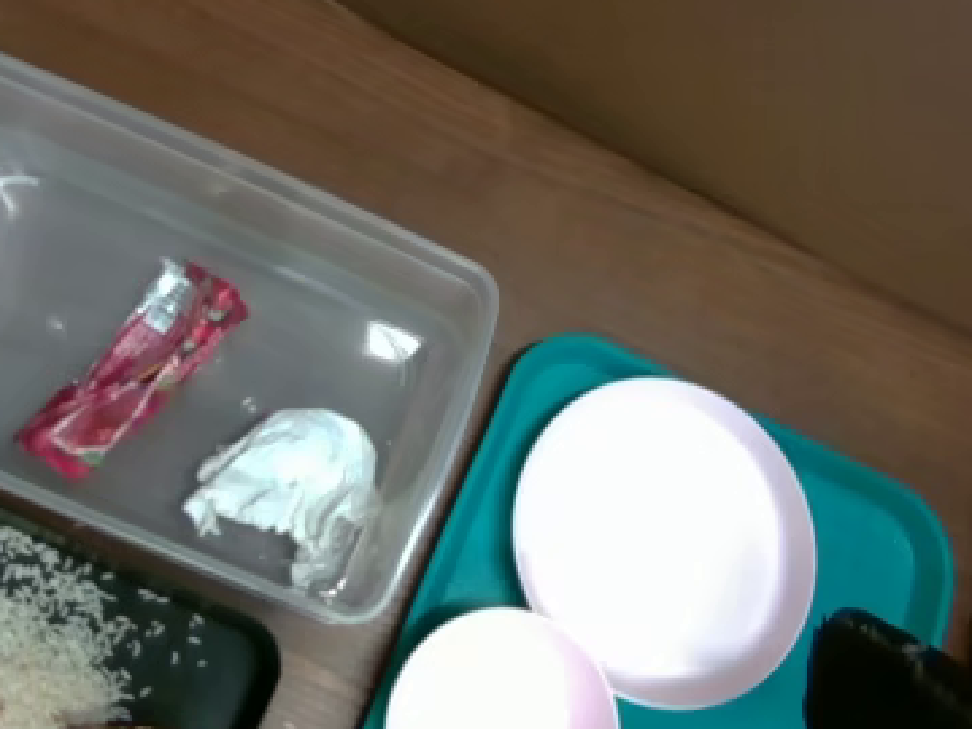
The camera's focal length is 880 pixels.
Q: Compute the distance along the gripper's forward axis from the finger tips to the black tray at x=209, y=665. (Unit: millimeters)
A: 267 mm.
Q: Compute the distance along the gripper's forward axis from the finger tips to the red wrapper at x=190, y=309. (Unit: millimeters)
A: 365 mm.
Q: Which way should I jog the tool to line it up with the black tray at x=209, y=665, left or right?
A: Left.
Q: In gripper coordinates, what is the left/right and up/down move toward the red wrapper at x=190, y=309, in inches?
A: 4 in left, 5 in down.
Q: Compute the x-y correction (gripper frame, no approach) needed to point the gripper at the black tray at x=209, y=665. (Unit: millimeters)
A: 98 mm left, 288 mm down.
